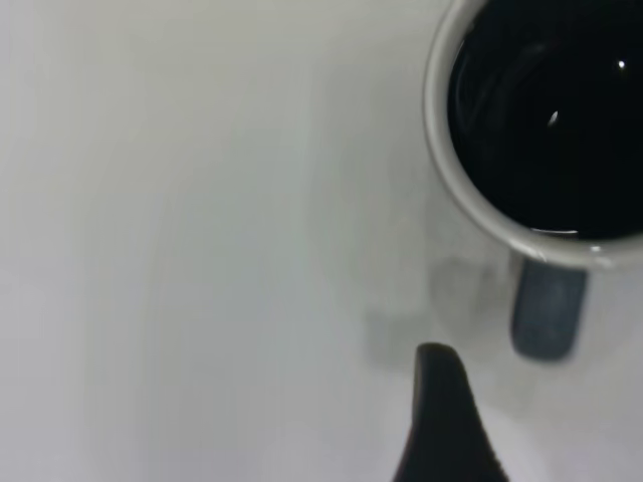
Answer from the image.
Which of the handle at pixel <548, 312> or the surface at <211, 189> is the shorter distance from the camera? The handle at pixel <548, 312>.
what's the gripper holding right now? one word nothing
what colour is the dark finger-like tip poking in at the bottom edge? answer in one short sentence it's black.
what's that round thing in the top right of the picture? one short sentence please it's a cup with a pale rim and a dark inside.
